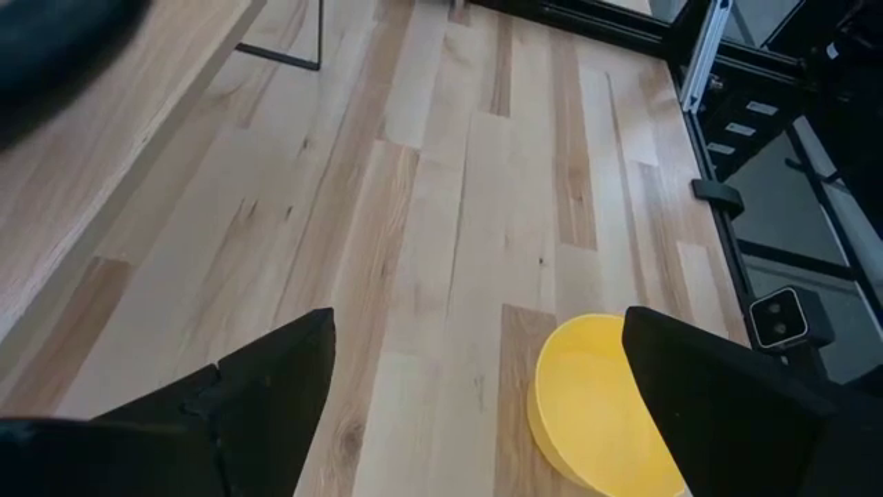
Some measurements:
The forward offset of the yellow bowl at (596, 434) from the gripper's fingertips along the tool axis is 6.0 in.
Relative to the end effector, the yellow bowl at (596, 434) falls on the right.
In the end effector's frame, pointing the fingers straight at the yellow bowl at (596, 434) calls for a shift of 3.7 in to the right and 6.6 in down.
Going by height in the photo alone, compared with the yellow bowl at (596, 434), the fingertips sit higher.
